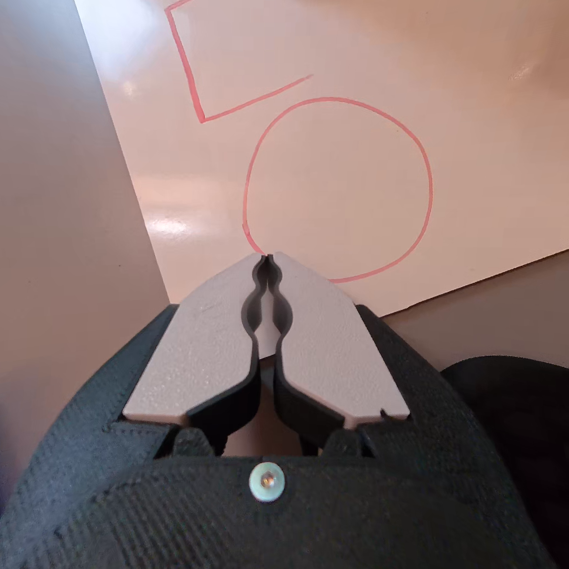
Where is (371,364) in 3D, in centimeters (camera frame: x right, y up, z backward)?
(2.2, -2.0, -7.8)

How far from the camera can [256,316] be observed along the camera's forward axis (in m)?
0.106

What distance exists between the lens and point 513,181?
13.9 centimetres

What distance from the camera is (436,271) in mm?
140

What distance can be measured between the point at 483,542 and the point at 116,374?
0.076 metres

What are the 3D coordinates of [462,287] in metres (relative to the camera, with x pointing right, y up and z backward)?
(0.080, -0.001, -0.139)

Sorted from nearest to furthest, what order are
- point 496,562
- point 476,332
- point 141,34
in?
point 496,562, point 476,332, point 141,34

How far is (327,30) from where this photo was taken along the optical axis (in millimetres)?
152

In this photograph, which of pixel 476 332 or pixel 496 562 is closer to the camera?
pixel 496 562

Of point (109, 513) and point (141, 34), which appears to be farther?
point (141, 34)

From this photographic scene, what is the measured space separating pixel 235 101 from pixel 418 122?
9.3 centimetres

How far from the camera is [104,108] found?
0.163 metres

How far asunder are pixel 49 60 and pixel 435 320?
0.261 m

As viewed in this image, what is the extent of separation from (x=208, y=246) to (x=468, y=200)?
0.126 m

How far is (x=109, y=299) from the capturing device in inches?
6.17

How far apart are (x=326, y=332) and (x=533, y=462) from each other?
0.099 m

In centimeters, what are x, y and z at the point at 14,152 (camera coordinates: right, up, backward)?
(-16.2, 7.9, -16.8)

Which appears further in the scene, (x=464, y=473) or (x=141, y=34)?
(x=141, y=34)

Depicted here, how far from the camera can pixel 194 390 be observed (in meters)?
0.069

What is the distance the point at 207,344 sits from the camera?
0.264 feet

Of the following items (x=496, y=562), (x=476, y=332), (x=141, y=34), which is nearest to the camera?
(x=496, y=562)

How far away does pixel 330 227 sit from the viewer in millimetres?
146

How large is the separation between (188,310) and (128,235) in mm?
93
